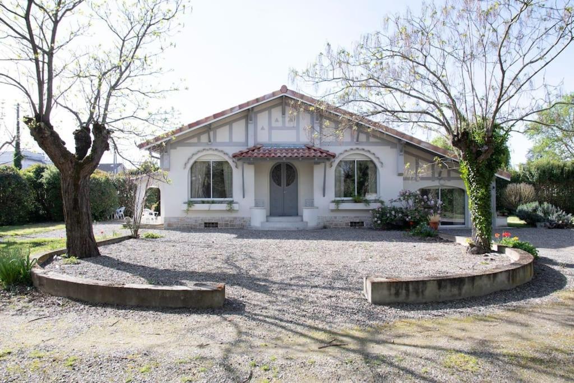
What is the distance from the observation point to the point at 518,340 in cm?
388

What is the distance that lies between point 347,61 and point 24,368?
7.74 metres

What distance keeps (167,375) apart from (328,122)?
8746mm

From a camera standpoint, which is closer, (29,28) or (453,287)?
(453,287)

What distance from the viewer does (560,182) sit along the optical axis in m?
18.3

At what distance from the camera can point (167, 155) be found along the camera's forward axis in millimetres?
14859

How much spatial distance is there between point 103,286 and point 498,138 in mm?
7608

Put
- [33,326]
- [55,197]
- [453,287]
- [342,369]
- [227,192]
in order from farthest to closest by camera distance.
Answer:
[55,197]
[227,192]
[453,287]
[33,326]
[342,369]

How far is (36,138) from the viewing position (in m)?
7.17

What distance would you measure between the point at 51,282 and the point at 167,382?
3.28m

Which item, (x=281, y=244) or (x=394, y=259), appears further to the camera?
(x=281, y=244)

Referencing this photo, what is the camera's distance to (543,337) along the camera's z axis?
399 centimetres

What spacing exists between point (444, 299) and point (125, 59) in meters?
7.53

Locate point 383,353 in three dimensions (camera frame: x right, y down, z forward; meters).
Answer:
(0.86, 1.44, 3.56)

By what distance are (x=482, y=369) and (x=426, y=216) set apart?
37.4ft

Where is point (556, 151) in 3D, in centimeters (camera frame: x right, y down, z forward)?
(2529, -379, 3756)

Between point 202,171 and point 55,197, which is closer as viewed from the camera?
point 202,171

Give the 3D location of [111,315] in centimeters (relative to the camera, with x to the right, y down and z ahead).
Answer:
(-201, 143, 459)

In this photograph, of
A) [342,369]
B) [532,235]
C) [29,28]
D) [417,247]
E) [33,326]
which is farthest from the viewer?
[532,235]

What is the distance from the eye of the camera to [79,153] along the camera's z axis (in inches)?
316

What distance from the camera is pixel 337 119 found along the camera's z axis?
13.1 metres

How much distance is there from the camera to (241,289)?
5.69m

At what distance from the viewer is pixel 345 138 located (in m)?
15.1
